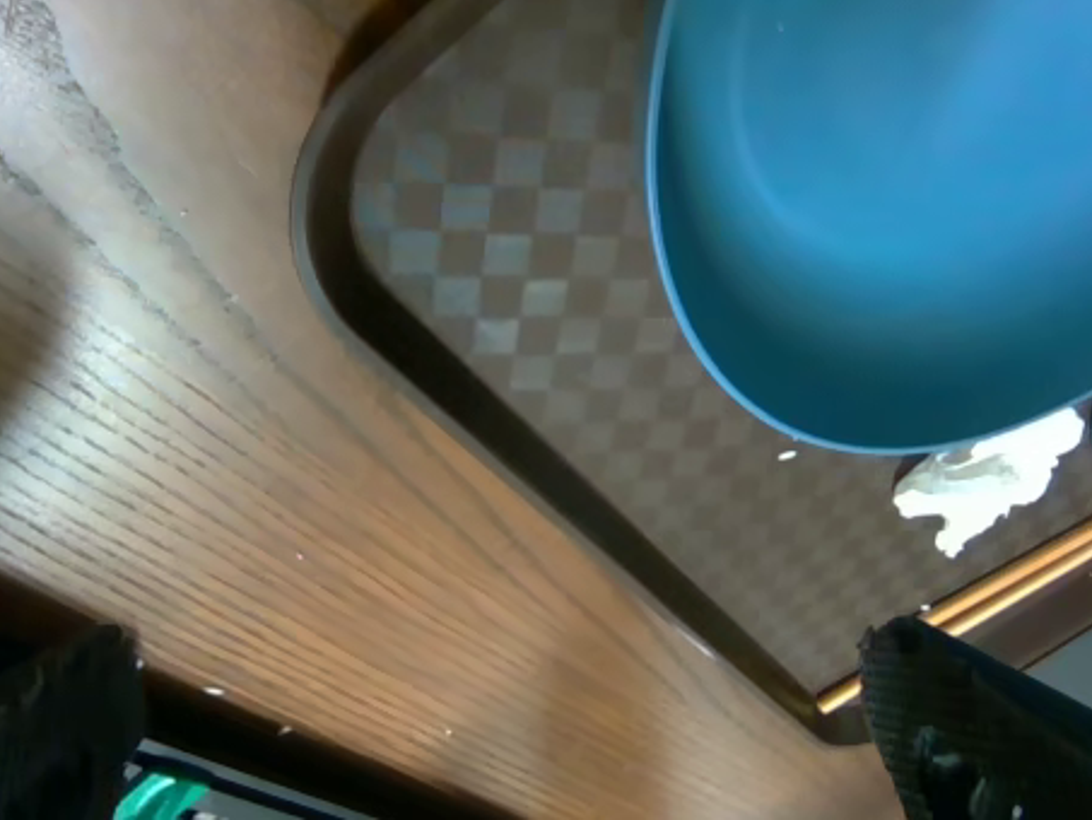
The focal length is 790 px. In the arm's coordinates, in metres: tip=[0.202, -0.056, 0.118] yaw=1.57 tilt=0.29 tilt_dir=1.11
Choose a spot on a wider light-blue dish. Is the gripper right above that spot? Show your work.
Wider light-blue dish: pixel (953, 124)
Where the gripper would land: (361, 247)
Gap right in the picture ≈ 0.165 m
Gap up in the picture ≈ 0.024 m
Picture right, in the arm's axes = (cos(yaw), sin(yaw)) = (cos(1.57), sin(1.57)) = (0.001, 1.000)
Picture up, in the arm's axes = (-sin(yaw), cos(yaw)) = (-1.000, 0.001)
Move = gap right × picture right + gap up × picture up = 0.165 × (0.001, 1.000) + 0.024 × (-1.000, 0.001) = (-0.024, 0.165) m
Goal = tip + move = (0.202, -0.056) + (-0.024, 0.165) = (0.178, 0.109) m
Distance to move = √((-0.024)² + 0.165²) = 0.167 m
Lined up (within 0.02 m)? 0.167 ≥ 0.02, so no
